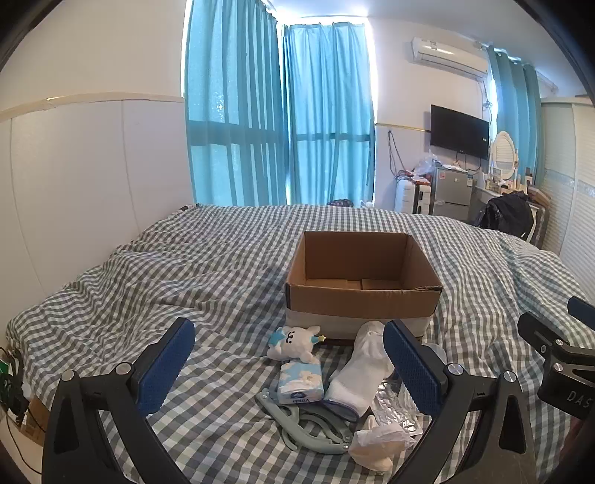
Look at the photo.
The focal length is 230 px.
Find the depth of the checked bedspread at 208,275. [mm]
I'd say 480 mm.

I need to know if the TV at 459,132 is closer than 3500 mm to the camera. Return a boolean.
True

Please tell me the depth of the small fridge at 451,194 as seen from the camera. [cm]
The small fridge at 451,194 sits about 161.1 cm away.

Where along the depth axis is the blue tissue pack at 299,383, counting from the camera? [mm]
Somewhere near 230 mm.

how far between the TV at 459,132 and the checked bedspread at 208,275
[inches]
Around 98.2 in, point to point.

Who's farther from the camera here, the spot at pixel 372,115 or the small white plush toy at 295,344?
The spot at pixel 372,115 is further away.

